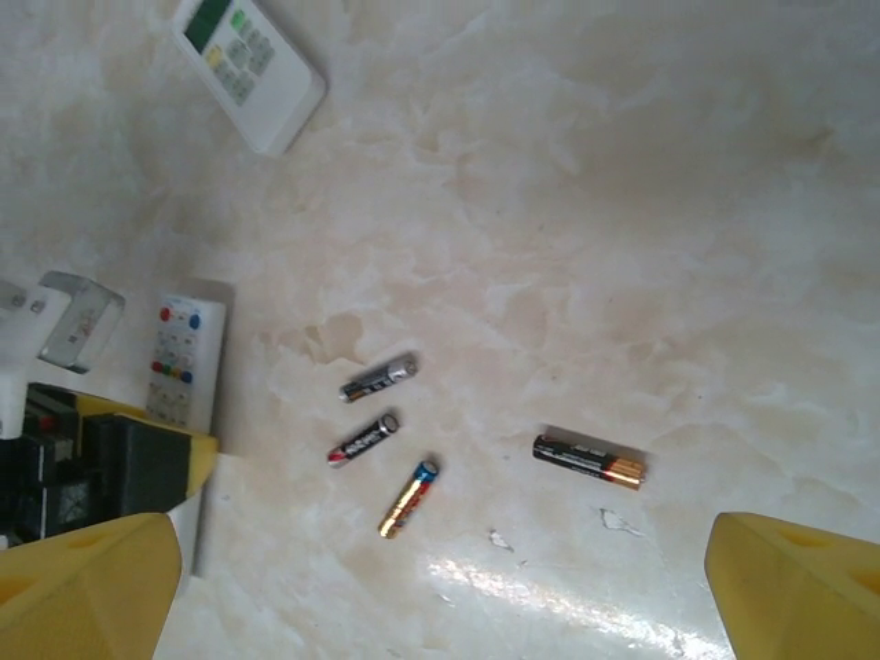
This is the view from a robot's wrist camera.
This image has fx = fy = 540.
Input: Taking image rows numbered from the top, is the row of the white remote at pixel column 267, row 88 minus the row of the dark battery at pixel column 585, row 459 positive or negative?
A) positive
B) negative
Output: B
Input: Suppose the dark battery at pixel column 585, row 459 stays put and the white remote gets nudged toward it. Seen from the camera, does the white remote slide right or left?
A) right
B) left
Output: A
Input: Would turning the camera left reduce the error in centring the white remote?
A) yes
B) no
Output: A
